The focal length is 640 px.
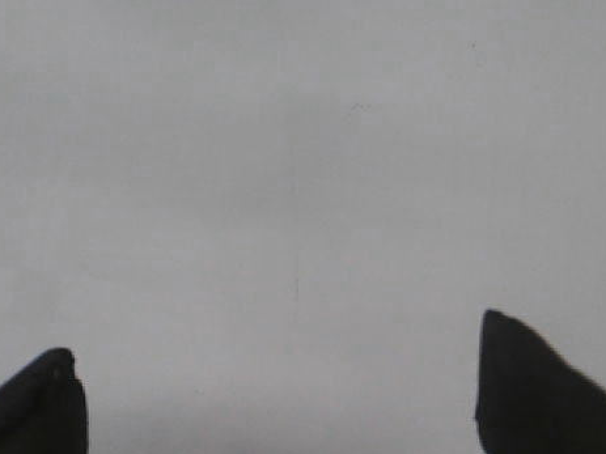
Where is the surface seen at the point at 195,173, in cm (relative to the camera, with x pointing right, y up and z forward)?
(-5.1, 2.6, 30.4)

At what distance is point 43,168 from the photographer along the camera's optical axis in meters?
0.30

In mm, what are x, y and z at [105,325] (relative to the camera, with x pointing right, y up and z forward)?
(-105, -52, 340)

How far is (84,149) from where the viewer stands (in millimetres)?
300

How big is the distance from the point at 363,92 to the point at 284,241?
0.08 m

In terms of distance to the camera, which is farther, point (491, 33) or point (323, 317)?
point (323, 317)

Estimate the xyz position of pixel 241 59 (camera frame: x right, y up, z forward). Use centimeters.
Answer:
(-2.7, 7.4, 28.2)

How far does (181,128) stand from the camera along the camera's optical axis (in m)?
0.29

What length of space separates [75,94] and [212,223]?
8.7 cm

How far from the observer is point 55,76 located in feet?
0.94

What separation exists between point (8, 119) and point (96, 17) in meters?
0.07

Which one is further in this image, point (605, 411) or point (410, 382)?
point (410, 382)

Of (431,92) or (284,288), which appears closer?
(431,92)

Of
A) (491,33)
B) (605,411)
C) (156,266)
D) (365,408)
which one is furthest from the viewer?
(365,408)

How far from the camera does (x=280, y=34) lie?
27.8 cm

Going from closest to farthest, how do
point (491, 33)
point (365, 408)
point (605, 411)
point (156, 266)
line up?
point (605, 411), point (491, 33), point (156, 266), point (365, 408)

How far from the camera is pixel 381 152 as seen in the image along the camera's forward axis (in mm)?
298

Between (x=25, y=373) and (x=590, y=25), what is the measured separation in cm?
26.3

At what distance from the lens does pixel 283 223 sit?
1.028 ft

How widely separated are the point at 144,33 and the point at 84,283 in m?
0.13

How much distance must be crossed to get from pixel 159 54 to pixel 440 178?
140mm

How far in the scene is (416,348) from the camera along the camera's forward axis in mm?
341

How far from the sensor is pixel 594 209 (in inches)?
12.15
